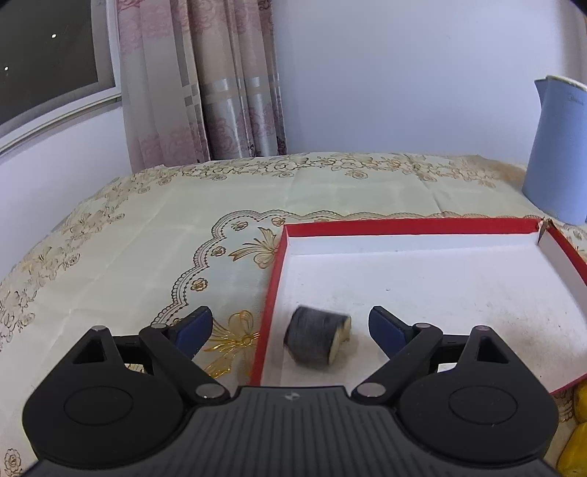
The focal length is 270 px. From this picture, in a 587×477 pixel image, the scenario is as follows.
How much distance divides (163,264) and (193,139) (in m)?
0.60

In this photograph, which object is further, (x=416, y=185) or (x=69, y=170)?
(x=69, y=170)

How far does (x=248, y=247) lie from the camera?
295 millimetres

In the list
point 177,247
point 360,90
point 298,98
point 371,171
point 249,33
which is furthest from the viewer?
point 298,98

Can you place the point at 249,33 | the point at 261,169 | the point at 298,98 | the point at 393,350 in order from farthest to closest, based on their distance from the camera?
the point at 298,98, the point at 249,33, the point at 261,169, the point at 393,350

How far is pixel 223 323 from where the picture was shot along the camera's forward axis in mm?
213

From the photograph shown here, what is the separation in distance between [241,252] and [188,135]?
2.009ft

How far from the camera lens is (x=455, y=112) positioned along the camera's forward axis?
2.853 ft

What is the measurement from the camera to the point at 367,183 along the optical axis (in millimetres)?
397

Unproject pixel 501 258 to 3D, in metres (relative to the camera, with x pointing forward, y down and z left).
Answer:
(0.230, 0.015, -0.224)

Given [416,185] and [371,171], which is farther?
[371,171]

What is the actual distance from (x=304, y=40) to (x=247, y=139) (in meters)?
0.55

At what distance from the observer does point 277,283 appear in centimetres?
21.3

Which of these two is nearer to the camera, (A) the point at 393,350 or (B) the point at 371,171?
(A) the point at 393,350

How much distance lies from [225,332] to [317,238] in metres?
0.12

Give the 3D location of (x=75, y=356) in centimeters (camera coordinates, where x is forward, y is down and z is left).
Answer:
(6.4, 3.7, 7.2)

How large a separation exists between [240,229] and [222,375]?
189mm

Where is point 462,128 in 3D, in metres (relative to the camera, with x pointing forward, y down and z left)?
(0.894, -0.474, -0.697)

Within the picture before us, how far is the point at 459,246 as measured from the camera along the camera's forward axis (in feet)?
0.82

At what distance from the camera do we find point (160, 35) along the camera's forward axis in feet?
1.77

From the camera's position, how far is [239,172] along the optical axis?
48.3 centimetres

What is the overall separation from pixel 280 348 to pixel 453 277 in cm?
16.8

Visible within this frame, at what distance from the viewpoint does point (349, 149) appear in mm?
1151
